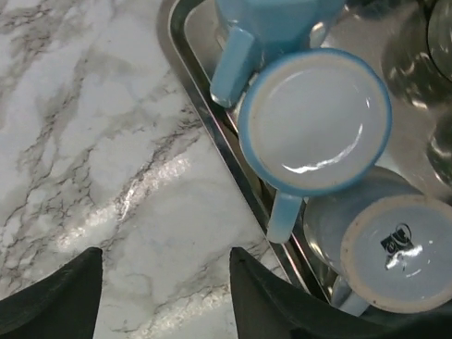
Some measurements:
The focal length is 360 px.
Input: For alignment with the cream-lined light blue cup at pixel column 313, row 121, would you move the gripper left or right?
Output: right
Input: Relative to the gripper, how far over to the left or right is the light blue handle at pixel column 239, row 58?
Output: right 4.3 centimetres
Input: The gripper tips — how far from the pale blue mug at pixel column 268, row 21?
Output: 14.4 centimetres
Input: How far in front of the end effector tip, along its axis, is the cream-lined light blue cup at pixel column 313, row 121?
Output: 8.1 centimetres
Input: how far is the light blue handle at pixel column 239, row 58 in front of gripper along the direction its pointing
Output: 12.9 centimetres
